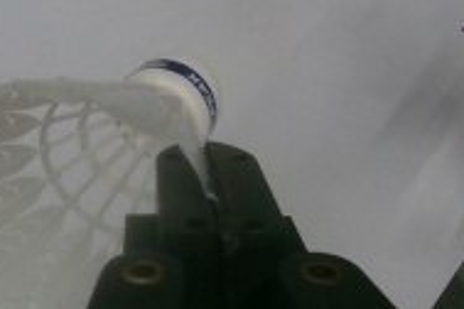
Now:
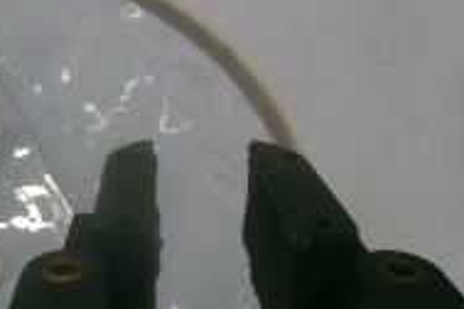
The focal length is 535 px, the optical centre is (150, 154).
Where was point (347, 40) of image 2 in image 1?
[200, 2]
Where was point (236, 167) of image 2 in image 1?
[91, 174]
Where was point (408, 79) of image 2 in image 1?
[273, 31]
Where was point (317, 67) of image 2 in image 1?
[170, 40]
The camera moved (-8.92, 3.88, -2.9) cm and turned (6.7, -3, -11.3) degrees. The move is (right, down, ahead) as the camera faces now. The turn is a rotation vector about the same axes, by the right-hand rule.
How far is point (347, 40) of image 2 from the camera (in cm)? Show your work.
Same point in image 1: (200, 2)
Lens distortion: small
With the camera's turn undone = (200, 2) rotated by (-6.7, 3, 11.3) degrees = (249, 82)
Parallax in x = 249 - 347 = -98 px
Pixels from centre = 249 - 150 = 99 px
Depth = (focal length * move right - pixels from centre * move ahead) / parallax = (535 * (-8.92) - 99 * (-2.9)) / (-98) = (-4772.2 - (-287.1)) / (-98) = -4485.1 / (-98) = 45.8 cm
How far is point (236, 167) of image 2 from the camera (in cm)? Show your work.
Same point in image 1: (91, 174)
Lens distortion: small
With the camera's turn undone = (91, 174) rotated by (-6.7, 3, 11.3) degrees = (110, 227)
Parallax in x = 110 - 236 = -126 px
Pixels from centre = 110 - 150 = -40 px
Depth = (focal length * move right - pixels from centre * move ahead) / parallax = (535 * (-8.92) - (-40) * (-2.9)) / (-126) = (-4772.2 - 116) / (-126) = -4888.2 / (-126) = 38.8 cm
